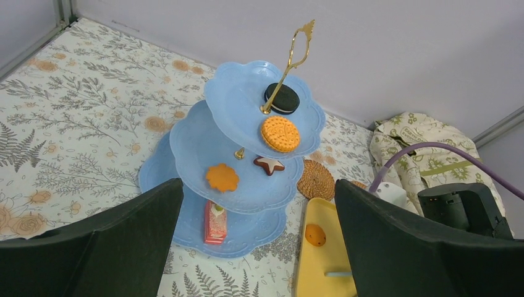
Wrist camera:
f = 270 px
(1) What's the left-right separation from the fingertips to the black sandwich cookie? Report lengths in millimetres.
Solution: Right: 31 millimetres
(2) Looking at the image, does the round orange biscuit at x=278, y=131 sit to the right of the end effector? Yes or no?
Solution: Yes
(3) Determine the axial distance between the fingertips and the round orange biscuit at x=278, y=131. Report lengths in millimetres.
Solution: Around 130 millimetres
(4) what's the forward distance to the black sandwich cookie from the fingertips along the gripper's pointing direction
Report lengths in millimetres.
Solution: Around 184 millimetres
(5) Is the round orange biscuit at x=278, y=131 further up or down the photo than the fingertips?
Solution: Up
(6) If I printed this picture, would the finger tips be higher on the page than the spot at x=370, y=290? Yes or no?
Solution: Yes
